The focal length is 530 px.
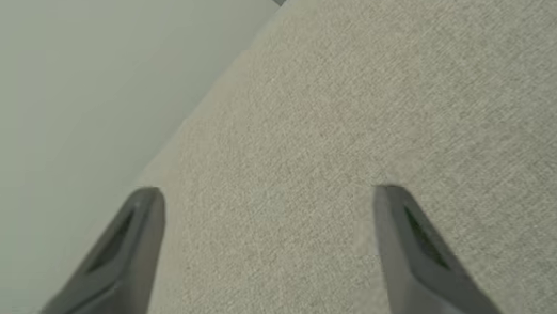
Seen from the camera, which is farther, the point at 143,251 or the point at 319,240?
the point at 319,240

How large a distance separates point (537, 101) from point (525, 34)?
3.5 centimetres

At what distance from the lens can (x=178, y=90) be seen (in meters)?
0.842

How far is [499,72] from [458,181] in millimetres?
49

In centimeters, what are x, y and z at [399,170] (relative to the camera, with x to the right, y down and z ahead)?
(5.3, 0.6, 23.4)

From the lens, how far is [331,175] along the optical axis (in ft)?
0.877

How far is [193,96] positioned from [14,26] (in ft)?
0.932

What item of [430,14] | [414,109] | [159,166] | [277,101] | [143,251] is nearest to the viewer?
[143,251]

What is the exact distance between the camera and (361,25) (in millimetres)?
317

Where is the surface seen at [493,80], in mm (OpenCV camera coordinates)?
(87, -31, 219)

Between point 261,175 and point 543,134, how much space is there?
166 millimetres

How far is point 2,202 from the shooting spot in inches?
36.33

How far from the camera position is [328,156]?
0.908ft

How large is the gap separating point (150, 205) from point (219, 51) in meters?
0.737

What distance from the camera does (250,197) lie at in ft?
1.042

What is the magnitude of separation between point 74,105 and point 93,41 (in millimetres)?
117

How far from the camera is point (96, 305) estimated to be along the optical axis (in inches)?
3.07

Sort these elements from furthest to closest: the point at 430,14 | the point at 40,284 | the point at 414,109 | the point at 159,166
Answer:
the point at 40,284 → the point at 159,166 → the point at 430,14 → the point at 414,109

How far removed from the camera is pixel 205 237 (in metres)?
0.337

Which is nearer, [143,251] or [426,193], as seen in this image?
[143,251]

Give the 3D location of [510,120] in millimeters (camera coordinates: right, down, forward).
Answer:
(88, -14, 205)

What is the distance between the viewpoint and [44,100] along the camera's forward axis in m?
0.820

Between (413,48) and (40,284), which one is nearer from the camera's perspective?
(413,48)
